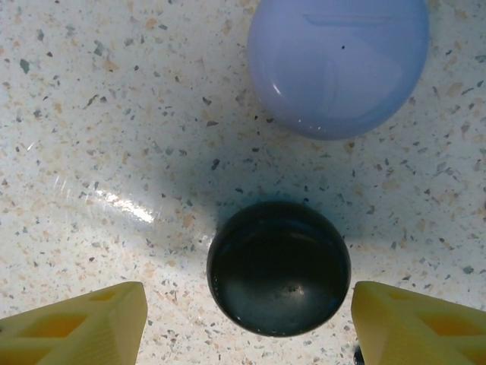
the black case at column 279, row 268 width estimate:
4.7 centimetres.
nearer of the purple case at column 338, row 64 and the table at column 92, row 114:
The purple case.
